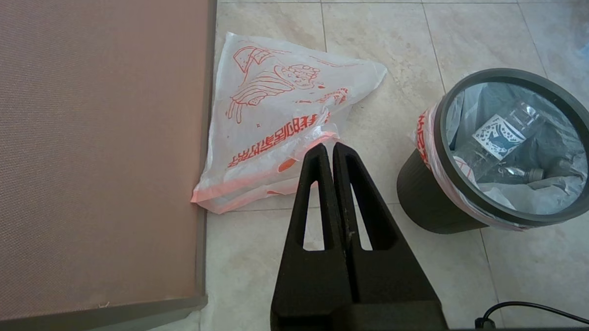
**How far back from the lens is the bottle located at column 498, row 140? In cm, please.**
Around 51.8 centimeters.

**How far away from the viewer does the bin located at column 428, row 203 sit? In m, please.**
Around 0.587 meters.

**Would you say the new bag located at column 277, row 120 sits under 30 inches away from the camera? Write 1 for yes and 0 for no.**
1

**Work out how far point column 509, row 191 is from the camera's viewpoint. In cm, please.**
Around 47.8 centimeters.

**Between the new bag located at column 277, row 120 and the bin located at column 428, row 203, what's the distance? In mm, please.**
Around 315 millimeters.

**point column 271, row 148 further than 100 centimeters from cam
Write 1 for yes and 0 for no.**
0

